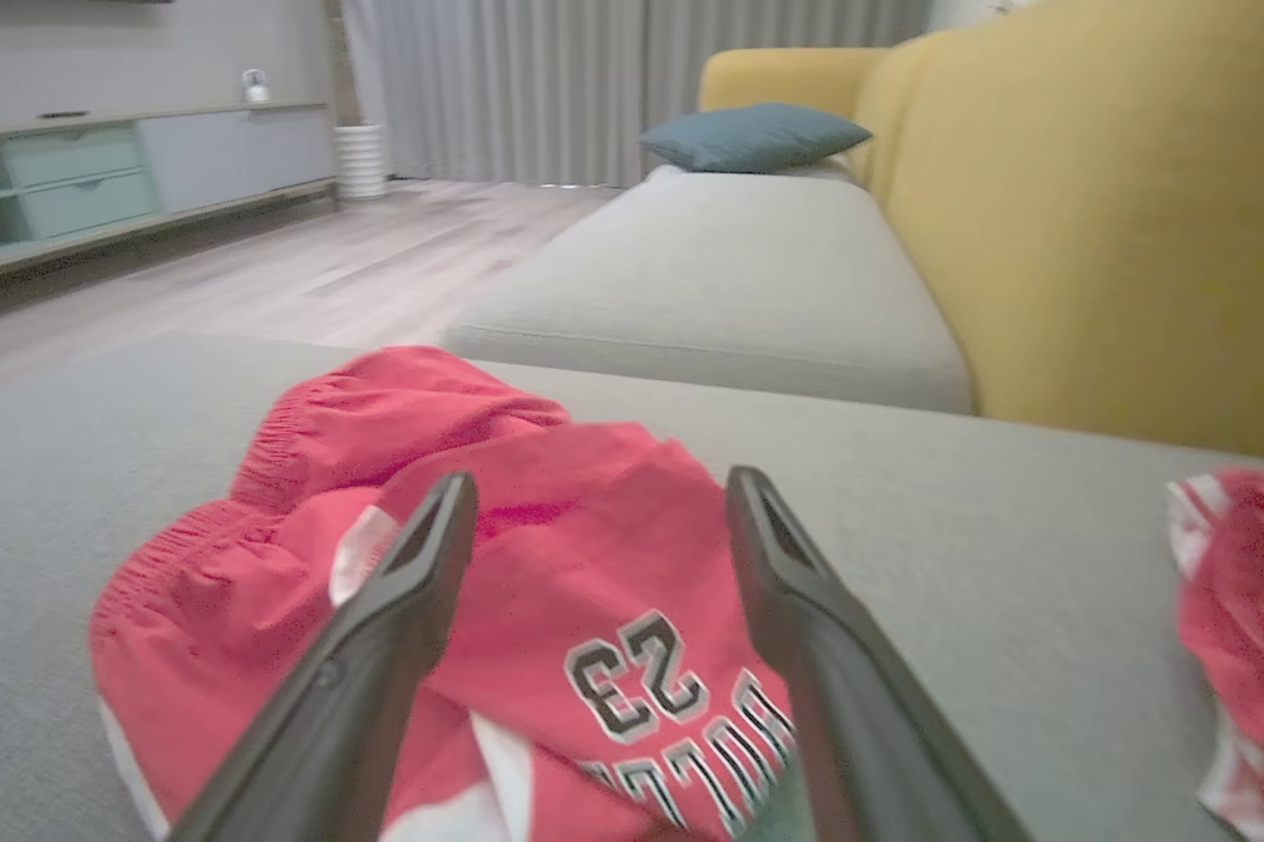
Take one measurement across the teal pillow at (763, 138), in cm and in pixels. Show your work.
Actual span ≈ 52.8 cm
Edges: (655, 153), (859, 126)
Apparent span = √((859 − 655)² + (153 − 126)²) = 206 px
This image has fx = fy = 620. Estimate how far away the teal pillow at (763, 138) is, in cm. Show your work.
Distance = focal length × actual span / apparent span = 620 × 52.8 / 206 = 158.9 cm
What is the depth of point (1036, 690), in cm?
20.2
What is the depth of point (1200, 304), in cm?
41.3
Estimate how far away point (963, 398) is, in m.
0.578
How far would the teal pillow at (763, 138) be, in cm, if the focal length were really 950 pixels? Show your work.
Distance = focal length × actual span / apparent span = 950 × 52.8 / 206 = 243.5 cm
